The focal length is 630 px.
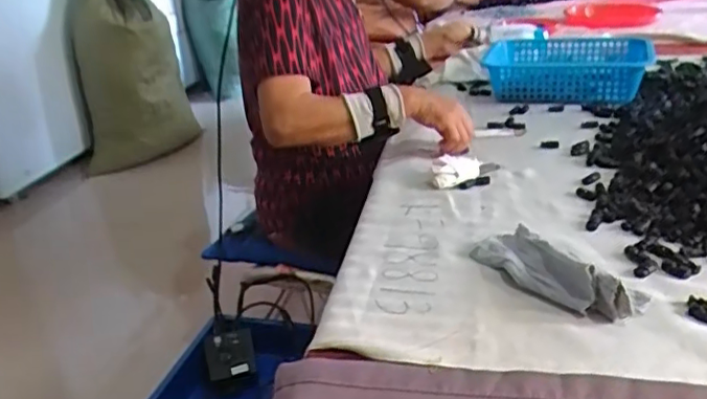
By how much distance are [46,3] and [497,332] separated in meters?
2.233

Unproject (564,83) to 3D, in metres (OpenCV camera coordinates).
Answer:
(0.394, -0.217, 1.171)

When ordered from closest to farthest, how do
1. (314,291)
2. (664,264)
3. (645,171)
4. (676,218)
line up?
(664,264)
(676,218)
(645,171)
(314,291)

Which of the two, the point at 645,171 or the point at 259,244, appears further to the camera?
the point at 259,244

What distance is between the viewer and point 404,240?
752 mm

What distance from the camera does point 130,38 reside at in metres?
2.238

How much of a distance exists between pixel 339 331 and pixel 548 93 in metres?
0.770

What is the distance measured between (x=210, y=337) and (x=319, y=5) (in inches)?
22.94

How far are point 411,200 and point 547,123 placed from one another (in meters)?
0.375

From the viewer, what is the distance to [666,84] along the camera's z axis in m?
1.145

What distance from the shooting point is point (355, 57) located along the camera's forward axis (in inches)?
43.22

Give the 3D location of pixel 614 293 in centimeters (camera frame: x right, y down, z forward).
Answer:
(23.4, 8.4, 56.1)

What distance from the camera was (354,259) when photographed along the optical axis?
71.1 centimetres

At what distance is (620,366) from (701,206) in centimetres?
28.8

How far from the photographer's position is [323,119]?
3.050ft

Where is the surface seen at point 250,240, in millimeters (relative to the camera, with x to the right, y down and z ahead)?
(-202, 80, 1229)

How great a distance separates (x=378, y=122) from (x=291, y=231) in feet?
1.079

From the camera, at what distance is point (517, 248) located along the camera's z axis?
2.241 feet

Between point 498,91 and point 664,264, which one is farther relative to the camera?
point 498,91

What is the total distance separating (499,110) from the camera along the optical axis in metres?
1.157

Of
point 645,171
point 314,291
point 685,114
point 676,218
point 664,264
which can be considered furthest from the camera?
point 314,291

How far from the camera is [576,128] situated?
1031 mm

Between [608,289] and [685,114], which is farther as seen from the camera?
[685,114]
